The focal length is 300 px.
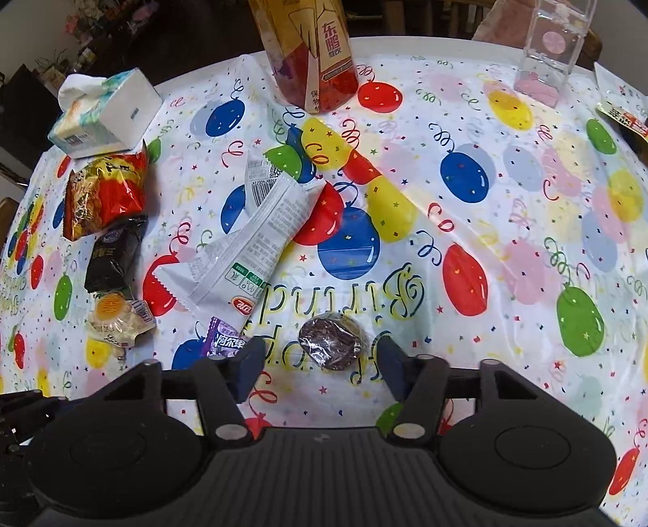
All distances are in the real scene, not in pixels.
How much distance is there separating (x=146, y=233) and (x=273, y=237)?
0.147 m

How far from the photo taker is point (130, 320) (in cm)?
19.6

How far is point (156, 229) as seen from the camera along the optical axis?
0.807 ft

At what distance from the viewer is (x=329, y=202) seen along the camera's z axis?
21.6 cm

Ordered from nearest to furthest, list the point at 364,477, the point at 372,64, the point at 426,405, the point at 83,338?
the point at 364,477 < the point at 426,405 < the point at 83,338 < the point at 372,64

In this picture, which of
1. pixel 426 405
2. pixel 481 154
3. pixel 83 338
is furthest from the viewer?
pixel 83 338

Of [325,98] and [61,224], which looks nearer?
[325,98]

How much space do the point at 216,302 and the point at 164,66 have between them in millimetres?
2392

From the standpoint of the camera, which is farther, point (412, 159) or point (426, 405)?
point (412, 159)

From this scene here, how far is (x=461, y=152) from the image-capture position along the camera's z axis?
211 millimetres

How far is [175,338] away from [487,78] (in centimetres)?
37.9

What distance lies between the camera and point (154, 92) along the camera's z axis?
293mm

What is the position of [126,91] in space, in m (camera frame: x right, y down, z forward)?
(-0.225, -0.207, 0.250)

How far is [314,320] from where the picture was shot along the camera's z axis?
0.167 metres

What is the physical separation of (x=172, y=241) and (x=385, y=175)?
0.182 metres

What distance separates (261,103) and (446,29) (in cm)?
50.8

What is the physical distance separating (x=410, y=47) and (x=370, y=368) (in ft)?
1.080

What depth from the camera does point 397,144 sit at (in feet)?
0.730

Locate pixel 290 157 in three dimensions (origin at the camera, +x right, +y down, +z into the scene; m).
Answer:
(-0.024, -0.093, 0.237)

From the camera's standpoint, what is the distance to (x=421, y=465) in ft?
0.150

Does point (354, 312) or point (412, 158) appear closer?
point (354, 312)

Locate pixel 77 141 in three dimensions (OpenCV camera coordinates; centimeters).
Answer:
(-31.8, -16.8, 27.2)

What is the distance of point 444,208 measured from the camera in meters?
0.198
